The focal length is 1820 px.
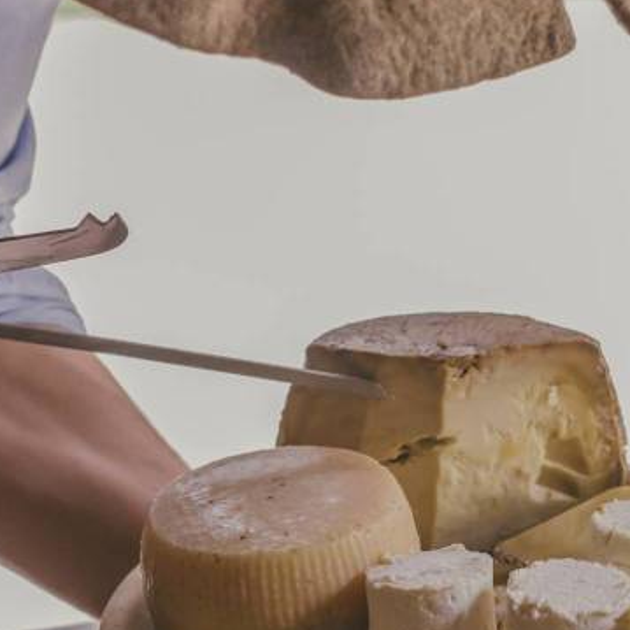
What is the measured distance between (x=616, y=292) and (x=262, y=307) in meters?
0.68

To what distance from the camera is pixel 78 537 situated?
3.86ft

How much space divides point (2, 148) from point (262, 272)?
227cm

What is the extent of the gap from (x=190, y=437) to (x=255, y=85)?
6.12 ft

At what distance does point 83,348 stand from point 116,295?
251 centimetres

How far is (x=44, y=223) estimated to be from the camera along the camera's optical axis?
366 cm

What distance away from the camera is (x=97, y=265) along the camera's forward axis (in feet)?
11.9

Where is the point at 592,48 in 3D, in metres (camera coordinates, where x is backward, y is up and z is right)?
(-4.79, 0.70, 0.73)

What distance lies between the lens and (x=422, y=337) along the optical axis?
43.0 inches

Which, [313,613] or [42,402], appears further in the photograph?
[42,402]

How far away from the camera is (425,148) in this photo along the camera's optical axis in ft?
13.7

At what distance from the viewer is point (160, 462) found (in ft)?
4.01

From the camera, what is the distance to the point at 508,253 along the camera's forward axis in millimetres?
3594

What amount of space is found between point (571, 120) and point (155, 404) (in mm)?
1631

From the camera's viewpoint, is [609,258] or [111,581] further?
[609,258]

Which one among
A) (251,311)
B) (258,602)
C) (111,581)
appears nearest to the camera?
(258,602)

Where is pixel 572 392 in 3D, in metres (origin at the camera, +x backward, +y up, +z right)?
(-1.08, -0.05, 0.15)

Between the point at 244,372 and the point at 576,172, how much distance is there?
123 inches

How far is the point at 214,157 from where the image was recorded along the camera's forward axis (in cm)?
412

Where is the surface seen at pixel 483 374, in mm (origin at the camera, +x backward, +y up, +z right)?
(-1060, -35, 98)

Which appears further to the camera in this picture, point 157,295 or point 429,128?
point 429,128

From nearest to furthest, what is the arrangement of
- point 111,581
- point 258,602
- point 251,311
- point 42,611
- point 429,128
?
point 258,602 < point 111,581 < point 42,611 < point 251,311 < point 429,128

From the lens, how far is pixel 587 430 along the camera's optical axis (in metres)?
1.09
